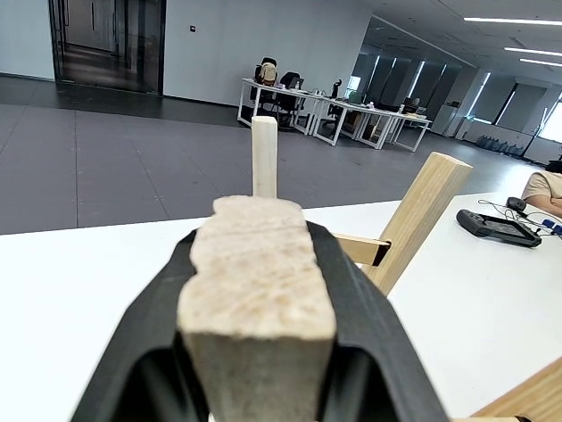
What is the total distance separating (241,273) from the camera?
0.203ft

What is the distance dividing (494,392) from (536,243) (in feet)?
2.057

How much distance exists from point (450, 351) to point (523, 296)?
0.932 ft

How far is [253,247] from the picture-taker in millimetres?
67

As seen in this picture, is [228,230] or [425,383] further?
[228,230]

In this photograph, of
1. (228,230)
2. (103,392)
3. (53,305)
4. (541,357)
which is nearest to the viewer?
(103,392)

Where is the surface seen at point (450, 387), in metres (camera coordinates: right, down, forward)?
(0.193, 0.200, 0.304)

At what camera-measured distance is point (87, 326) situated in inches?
10.72

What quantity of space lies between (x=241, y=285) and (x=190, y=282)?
1.2 cm

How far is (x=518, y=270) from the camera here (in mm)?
603

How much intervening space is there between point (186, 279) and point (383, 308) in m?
0.045

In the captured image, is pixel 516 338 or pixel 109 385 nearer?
pixel 109 385

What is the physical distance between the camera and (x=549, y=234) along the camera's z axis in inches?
35.15

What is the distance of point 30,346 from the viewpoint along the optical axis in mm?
240

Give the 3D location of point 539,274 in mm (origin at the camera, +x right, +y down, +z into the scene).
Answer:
(575, 142, 607)

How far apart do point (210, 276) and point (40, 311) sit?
328mm

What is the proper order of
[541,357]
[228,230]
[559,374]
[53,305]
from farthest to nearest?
[541,357] → [53,305] → [559,374] → [228,230]

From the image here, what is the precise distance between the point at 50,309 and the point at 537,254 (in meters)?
1.010

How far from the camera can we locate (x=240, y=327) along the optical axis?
5.2cm

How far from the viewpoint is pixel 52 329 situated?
0.851 ft

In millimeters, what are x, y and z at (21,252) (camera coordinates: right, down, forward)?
(-330, 53, 335)

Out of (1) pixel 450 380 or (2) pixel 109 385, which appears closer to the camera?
(2) pixel 109 385

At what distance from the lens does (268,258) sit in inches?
2.55
